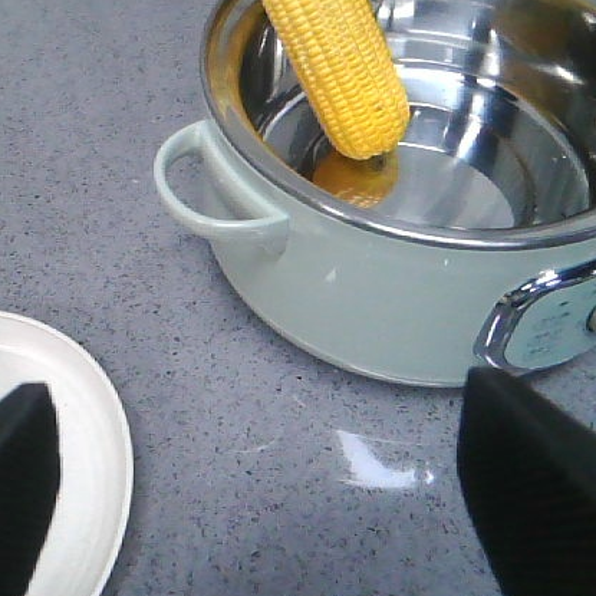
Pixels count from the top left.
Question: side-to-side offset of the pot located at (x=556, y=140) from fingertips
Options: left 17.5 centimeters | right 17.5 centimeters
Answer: right 17.5 centimeters

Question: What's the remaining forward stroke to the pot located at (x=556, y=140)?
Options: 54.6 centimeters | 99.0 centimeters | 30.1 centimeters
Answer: 30.1 centimeters

